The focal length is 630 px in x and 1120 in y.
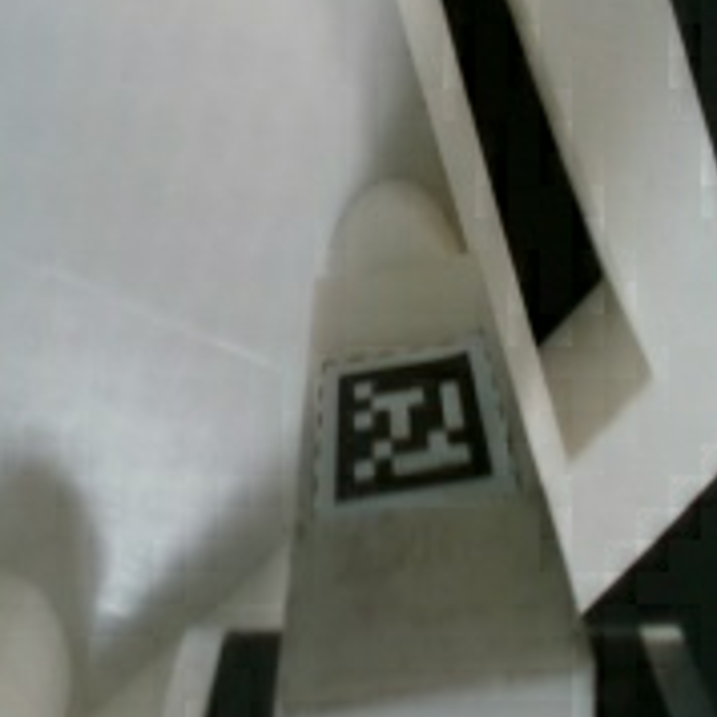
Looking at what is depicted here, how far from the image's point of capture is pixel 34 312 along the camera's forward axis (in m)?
0.147

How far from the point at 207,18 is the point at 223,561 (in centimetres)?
6.9

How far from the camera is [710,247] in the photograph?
11.4cm

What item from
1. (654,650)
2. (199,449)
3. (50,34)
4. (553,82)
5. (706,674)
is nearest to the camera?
(654,650)

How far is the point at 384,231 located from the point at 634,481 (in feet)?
0.191

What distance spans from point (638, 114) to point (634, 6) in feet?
0.035

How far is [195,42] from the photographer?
0.132 m

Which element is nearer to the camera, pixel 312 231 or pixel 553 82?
pixel 553 82

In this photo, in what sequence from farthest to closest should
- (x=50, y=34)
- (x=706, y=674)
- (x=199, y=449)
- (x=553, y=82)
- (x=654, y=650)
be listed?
(x=706, y=674) > (x=199, y=449) > (x=50, y=34) > (x=553, y=82) > (x=654, y=650)

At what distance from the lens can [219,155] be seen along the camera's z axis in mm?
138

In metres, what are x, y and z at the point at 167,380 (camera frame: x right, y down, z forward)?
(-0.045, 0.003, 0.151)

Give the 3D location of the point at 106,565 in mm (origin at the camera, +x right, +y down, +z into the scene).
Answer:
(-63, 29, 163)

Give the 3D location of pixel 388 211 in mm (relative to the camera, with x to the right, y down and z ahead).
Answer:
(6, -16, 125)

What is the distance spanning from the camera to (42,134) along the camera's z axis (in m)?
0.137

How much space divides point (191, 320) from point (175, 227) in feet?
0.042

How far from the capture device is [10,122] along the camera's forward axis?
13.7cm

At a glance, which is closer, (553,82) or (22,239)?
(553,82)

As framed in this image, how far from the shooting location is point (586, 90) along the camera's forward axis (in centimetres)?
10.7

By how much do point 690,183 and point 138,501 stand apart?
128 millimetres

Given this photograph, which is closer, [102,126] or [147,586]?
[102,126]

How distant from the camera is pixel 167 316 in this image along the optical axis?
14.7 centimetres

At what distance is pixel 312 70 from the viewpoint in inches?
5.22

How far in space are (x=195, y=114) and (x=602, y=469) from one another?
9.3 cm
